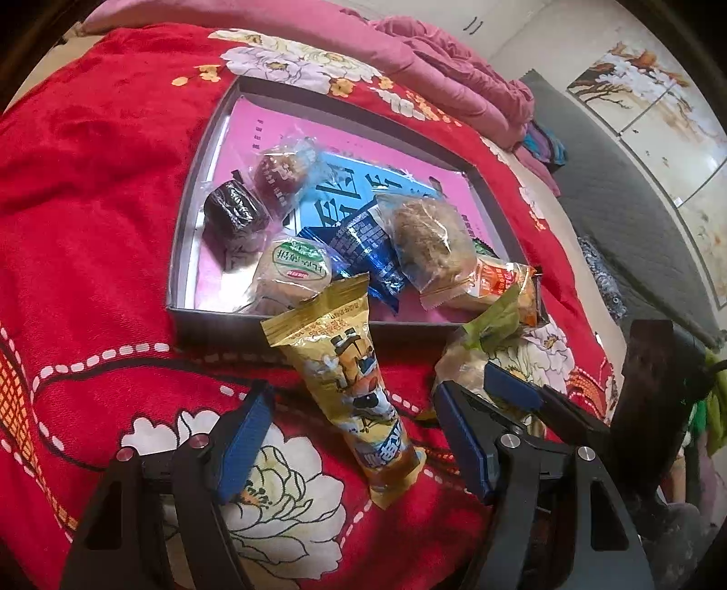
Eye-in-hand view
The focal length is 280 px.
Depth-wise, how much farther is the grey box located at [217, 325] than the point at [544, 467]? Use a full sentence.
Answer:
The front-to-back separation from the point at [544, 467] back to the grey box located at [217, 325] is 0.032 meters.
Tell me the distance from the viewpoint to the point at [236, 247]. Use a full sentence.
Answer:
The depth of the point at [236, 247] is 0.123 meters.
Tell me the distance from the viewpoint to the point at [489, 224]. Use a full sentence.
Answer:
The camera sees the point at [489, 224] at a depth of 0.295 meters.
